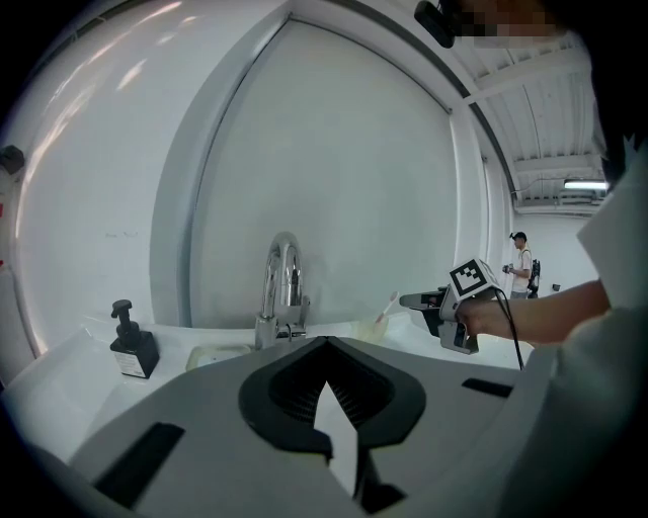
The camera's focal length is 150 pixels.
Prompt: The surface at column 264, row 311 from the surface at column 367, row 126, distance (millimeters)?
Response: 808 mm

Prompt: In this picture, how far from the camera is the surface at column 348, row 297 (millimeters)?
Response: 575 mm

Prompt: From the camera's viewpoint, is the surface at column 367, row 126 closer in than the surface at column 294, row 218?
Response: no

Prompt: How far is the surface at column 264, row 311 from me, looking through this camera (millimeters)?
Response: 259 mm

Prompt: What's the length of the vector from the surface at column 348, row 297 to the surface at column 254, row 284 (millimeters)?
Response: 344 mm

